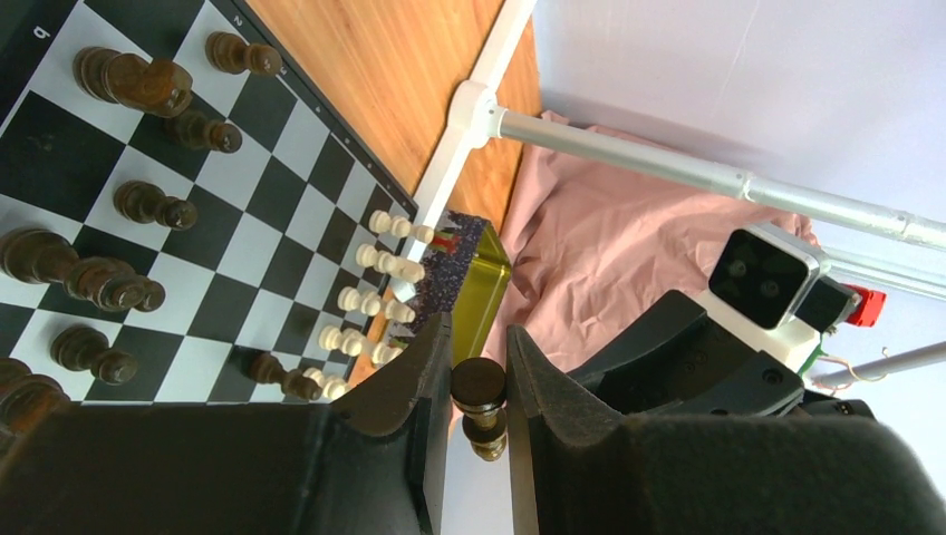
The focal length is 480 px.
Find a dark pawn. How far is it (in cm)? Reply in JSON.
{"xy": [80, 351], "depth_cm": 16.7}
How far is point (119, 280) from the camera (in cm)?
14.0
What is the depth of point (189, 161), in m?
0.195
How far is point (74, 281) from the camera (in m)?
0.140
